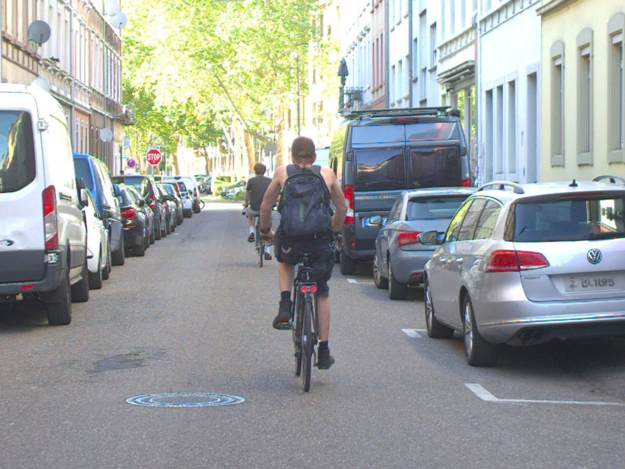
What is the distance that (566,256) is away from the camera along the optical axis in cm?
1444

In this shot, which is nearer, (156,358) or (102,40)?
(156,358)

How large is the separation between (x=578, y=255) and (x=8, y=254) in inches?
254

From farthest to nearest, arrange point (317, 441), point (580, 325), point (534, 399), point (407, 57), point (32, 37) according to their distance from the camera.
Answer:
point (407, 57) > point (32, 37) > point (580, 325) > point (534, 399) > point (317, 441)

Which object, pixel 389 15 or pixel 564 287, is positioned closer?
pixel 564 287

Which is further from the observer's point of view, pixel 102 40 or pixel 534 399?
pixel 102 40

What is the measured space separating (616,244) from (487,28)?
30883 mm

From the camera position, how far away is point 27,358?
15813 mm

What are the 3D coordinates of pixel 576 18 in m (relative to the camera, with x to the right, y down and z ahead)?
(4.65, -3.77, 32.70)

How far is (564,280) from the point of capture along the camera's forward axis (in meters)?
14.4

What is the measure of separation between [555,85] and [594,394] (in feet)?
70.7

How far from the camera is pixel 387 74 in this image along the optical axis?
78164 millimetres

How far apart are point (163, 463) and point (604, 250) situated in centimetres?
580

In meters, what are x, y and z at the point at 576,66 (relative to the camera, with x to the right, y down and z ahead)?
(4.75, -3.00, 33.44)

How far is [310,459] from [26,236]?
8.97 meters

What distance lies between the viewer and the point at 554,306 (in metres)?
14.4

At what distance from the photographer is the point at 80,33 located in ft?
216

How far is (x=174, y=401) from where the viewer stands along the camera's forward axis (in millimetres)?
12229

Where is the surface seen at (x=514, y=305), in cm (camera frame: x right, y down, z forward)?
(157, 55, 1452)

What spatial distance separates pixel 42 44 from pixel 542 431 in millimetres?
44143

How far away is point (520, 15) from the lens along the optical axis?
39.9 meters

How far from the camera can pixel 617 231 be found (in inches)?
569

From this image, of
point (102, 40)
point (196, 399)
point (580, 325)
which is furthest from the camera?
point (102, 40)
